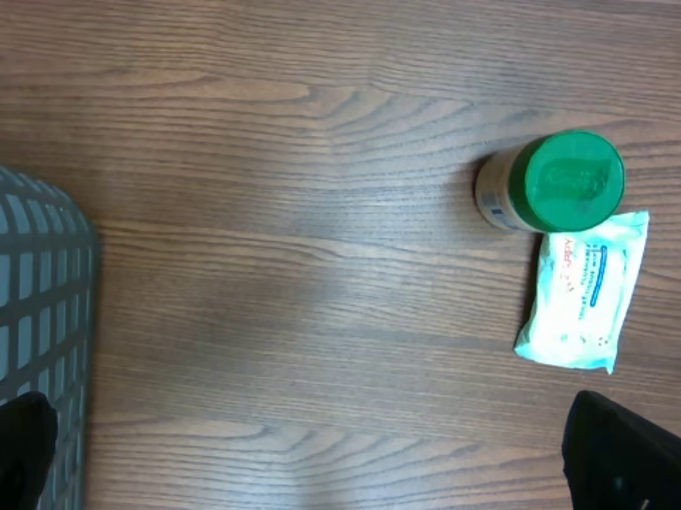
distance camera the spot at (x=634, y=295)
Report lengths in meters. -> Around 0.409 m
From the camera, how far is the spot at (x=290, y=118)? Report lengths in meters. -> Around 0.371 m
The spot at (x=290, y=118) from the spot at (x=634, y=295), distance? Report lengths in meters. -> Around 0.323 m
The spot at (x=308, y=250) from the spot at (x=458, y=353), distance? Report lengths in meters. -> Around 0.154 m
I'd like the distance from the camera to the spot at (x=419, y=155). Report lengths in meters. -> Around 0.383 m
What's the distance from my viewpoint to the spot at (x=458, y=353)? Report lengths in meters. -> Around 0.398 m
The spot at (x=125, y=213) is how far from the camera? Report lengths in meters. -> Around 0.363 m
